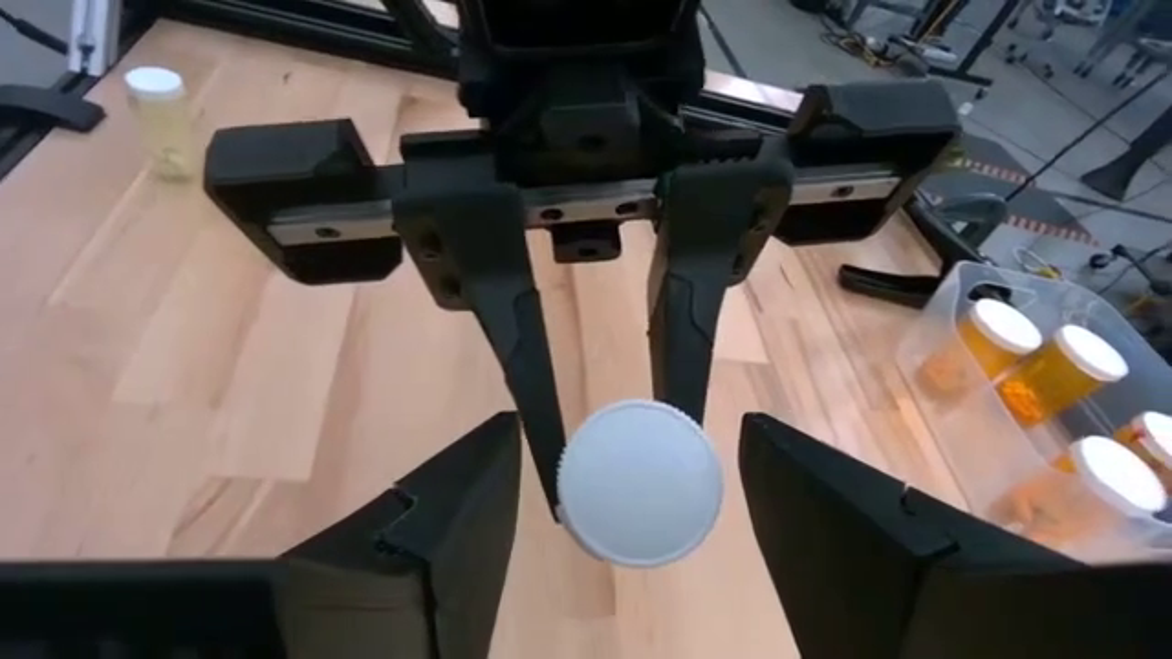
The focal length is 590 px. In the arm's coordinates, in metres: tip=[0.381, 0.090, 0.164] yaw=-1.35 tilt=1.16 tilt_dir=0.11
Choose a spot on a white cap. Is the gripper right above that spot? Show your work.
White cap: pixel (638, 480)
Spot straight below the gripper: (643, 434)
Offset right in the image ≈ -0.004 m
Offset up in the image ≈ -0.013 m
Image right, in the arm's axes = (cos(yaw), sin(yaw)) = (cos(-1.35), sin(-1.35)) = (0.219, -0.976)
Image up, in the arm's axes = (-sin(yaw), cos(yaw)) = (0.976, 0.219)
Move = offset right * image right + offset up * image up = -0.004 * (0.219, -0.976) + (-0.013) * (0.976, 0.219) = (-0.014, 0.001) m
New position = tip + move = (0.381, 0.090) + (-0.014, 0.001) = (0.367, 0.091) m
Length of the move = sqrt((-0.014)^2 + 0.001^2) = 0.014 m
Lined up (within 0.02 m)? 0.014 < 0.02, so yes
